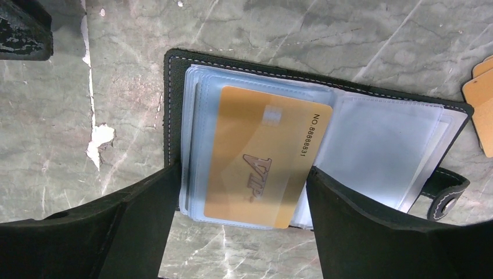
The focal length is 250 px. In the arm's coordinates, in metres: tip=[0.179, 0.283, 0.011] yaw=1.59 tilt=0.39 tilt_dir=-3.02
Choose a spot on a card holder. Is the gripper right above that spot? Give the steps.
Card holder: at (180, 59)
Where the gripper would land: (241, 169)
Offset right in the image ~ -0.028 m
Offset up in the image ~ 0.064 m
Image right, in the arm's axes = (cos(yaw), sin(yaw)) = (cos(1.59), sin(1.59)) = (-0.019, 1.000)
Image up, in the arm's axes = (-sin(yaw), cos(yaw)) = (-1.000, -0.019)
Move = offset right * image right + offset up * image up = -0.028 * (-0.019, 1.000) + 0.064 * (-1.000, -0.019) = (-0.063, -0.029) m
Target = tip + move = (0.179, 0.283) + (-0.063, -0.029) = (0.116, 0.254) m
Distance to move = sqrt((-0.063)**2 + (-0.029)**2) = 0.069 m
Lined up (within 0.02 m)? 0.069 >= 0.02, so no
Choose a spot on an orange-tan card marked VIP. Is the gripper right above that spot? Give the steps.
Orange-tan card marked VIP: at (271, 126)
Where the gripper would land: (241, 169)
Offset right in the image ~ 0.017 m
Offset up in the image ~ 0.033 m
Image right, in the arm's axes = (cos(yaw), sin(yaw)) = (cos(1.59), sin(1.59)) = (-0.019, 1.000)
Image up, in the arm's axes = (-sin(yaw), cos(yaw)) = (-1.000, -0.019)
Move = offset right * image right + offset up * image up = 0.017 * (-0.019, 1.000) + 0.033 * (-1.000, -0.019) = (-0.033, 0.016) m
Target = tip + move = (0.179, 0.283) + (-0.033, 0.016) = (0.146, 0.299) m
Distance to move = sqrt((-0.033)**2 + 0.016**2) = 0.037 m
Lined up (within 0.02 m)? 0.037 >= 0.02, so no
